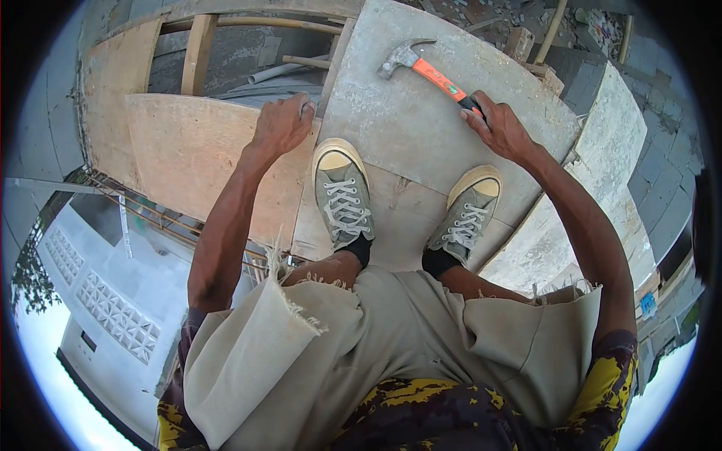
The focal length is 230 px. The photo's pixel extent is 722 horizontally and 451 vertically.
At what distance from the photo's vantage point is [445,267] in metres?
0.41

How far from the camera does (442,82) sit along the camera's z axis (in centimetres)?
27.7

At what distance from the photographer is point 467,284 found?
1.089 feet

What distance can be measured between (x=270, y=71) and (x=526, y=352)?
7.467 ft

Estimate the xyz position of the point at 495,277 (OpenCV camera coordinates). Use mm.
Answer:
(368, 133, 537)

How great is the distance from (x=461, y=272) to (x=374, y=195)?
0.23 m

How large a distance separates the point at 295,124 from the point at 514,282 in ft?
2.20

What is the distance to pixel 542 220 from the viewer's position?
413 millimetres

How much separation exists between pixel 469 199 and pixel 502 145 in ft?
0.42

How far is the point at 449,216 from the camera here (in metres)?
0.41

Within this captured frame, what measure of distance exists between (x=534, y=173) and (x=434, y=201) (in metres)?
0.22

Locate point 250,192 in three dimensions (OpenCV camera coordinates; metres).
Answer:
(-0.146, -0.049, 0.289)

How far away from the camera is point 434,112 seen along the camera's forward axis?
33.5 centimetres

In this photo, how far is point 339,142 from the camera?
14.13 inches

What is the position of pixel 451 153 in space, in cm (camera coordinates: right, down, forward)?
(16.8, -13.3, 37.9)

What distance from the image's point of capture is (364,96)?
1.096ft

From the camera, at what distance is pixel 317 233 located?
0.54 meters

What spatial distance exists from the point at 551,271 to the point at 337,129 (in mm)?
699
